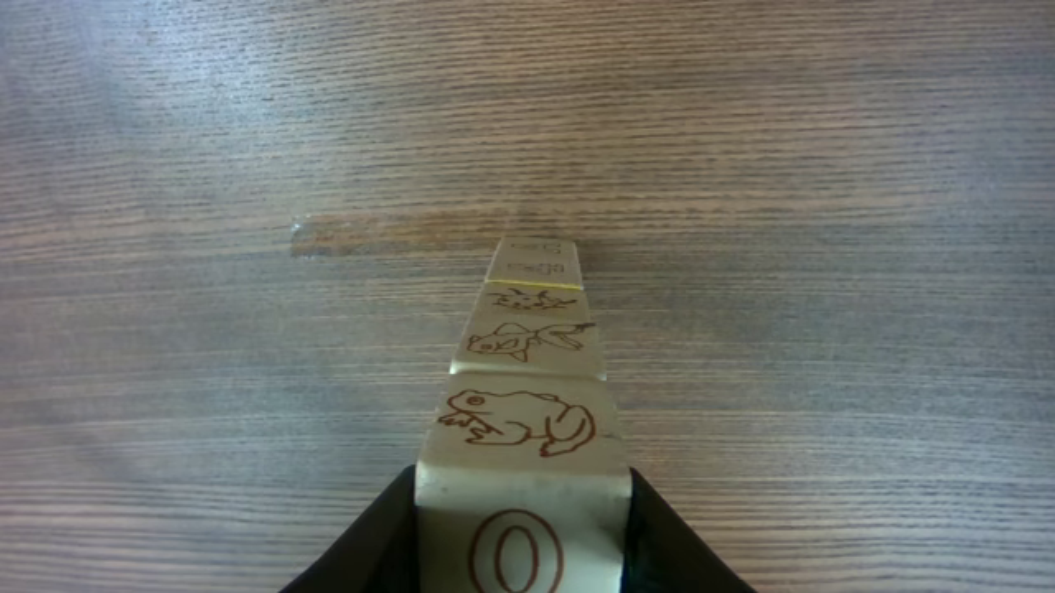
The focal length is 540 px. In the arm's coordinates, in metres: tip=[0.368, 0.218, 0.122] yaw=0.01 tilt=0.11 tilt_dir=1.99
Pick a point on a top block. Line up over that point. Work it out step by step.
Top block: at (533, 261)
Going straight down, the gripper lands at: (521, 491)
Offset right in the picture ≈ -0.002 m
Offset up in the picture ≈ 0.016 m
Picture right, in the arm's axes = (cos(yaw), sin(yaw)) = (cos(0.01), sin(0.01)) = (1.000, 0.010)
Picture up, in the arm's axes = (-sin(yaw), cos(yaw)) = (-0.010, 1.000)
Move = offset right * picture right + offset up * picture up = -0.002 * (1.000, 0.010) + 0.016 * (-0.010, 1.000) = (-0.002, 0.016) m
New position = tip + move = (0.368, 0.218) + (-0.002, 0.016) = (0.366, 0.234) m
Distance to move = sqrt((-0.002)^2 + 0.016^2) = 0.016 m
Lined up to begin with (within 0.02 m)? 0.016 < 0.02, so yes
